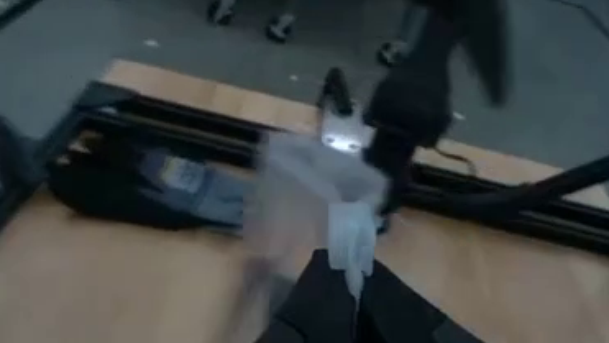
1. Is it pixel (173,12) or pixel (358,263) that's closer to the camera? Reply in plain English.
Looks like pixel (358,263).
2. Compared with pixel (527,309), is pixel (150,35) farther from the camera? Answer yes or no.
yes
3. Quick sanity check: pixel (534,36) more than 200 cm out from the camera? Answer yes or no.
yes
